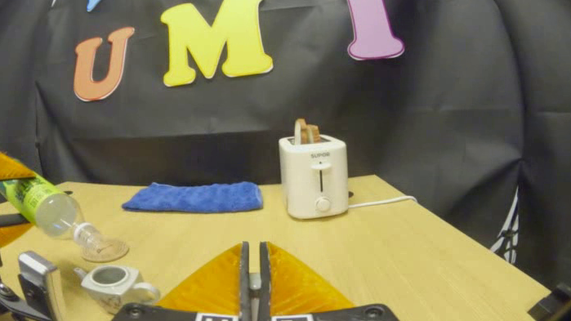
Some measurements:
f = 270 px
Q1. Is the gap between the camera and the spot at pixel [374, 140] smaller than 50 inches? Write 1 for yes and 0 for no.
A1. 1

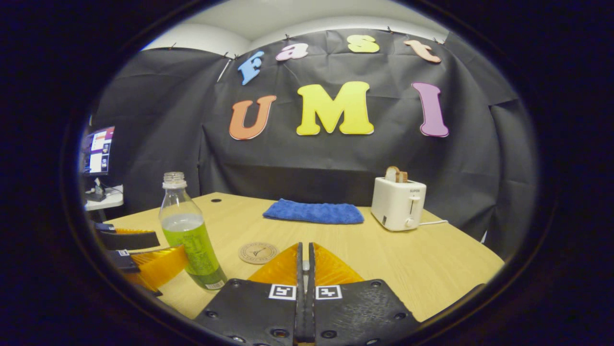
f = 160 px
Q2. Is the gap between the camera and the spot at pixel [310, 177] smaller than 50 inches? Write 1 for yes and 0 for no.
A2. 1

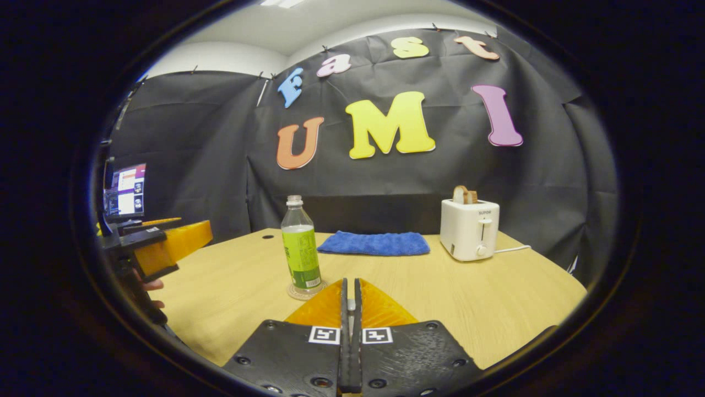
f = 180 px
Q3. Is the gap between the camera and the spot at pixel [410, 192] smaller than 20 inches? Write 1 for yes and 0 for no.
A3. 0

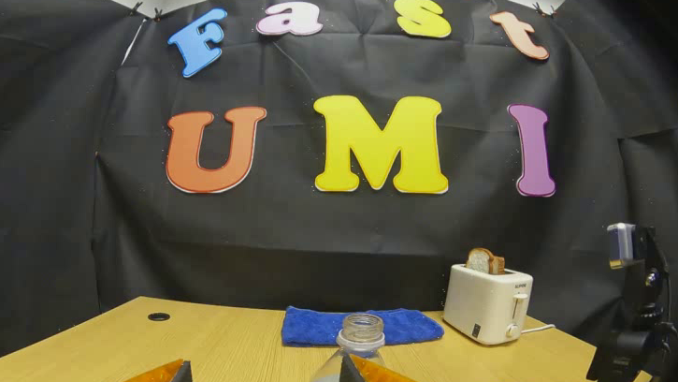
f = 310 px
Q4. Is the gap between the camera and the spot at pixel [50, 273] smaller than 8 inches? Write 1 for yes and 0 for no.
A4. 0

